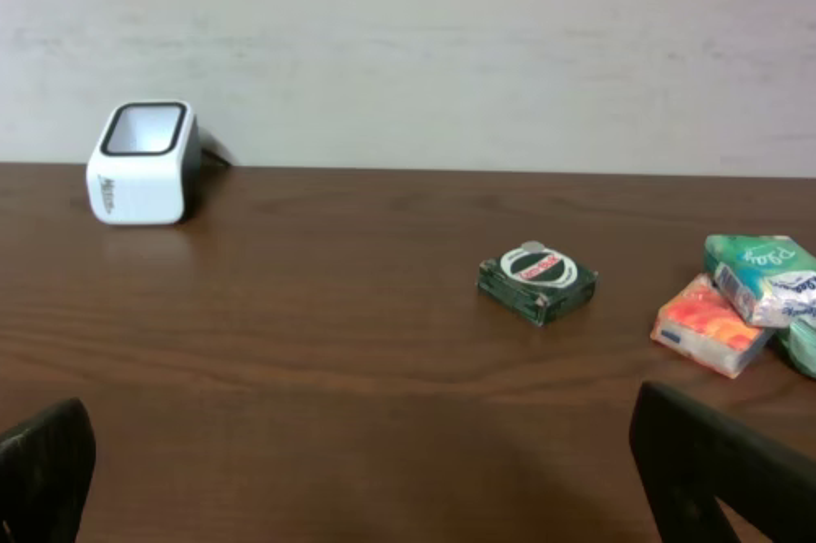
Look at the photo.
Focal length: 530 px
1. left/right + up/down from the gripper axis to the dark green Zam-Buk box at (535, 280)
To center the dark green Zam-Buk box at (535, 280) on the tool axis, the gripper moves 13.2 cm right and 11.0 cm down.
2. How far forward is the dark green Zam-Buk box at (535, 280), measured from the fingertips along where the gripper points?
Around 26.9 cm to go.
